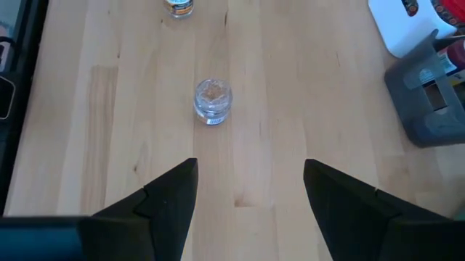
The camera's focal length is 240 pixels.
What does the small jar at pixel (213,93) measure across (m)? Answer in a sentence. The physical width of the small jar at pixel (213,93) comes out to 0.039 m.
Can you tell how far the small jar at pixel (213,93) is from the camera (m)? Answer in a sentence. The camera's distance to the small jar at pixel (213,93) comes out to 0.242 m.
